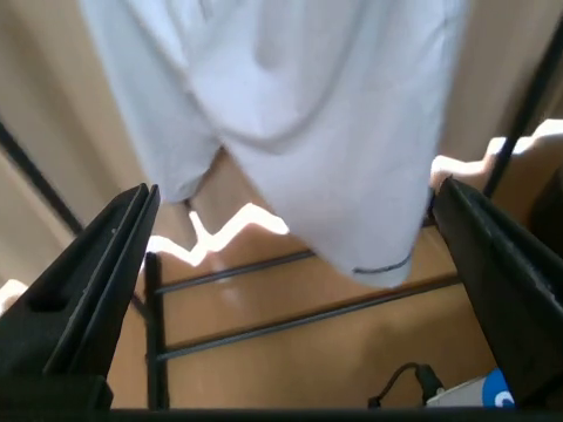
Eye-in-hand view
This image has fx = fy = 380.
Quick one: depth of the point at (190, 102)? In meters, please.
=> 0.651
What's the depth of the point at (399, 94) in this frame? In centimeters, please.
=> 33.7
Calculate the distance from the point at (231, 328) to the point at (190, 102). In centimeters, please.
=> 55.5
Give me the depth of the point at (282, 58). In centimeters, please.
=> 38.4
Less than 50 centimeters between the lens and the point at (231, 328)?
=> no
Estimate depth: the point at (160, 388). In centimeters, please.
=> 83.5
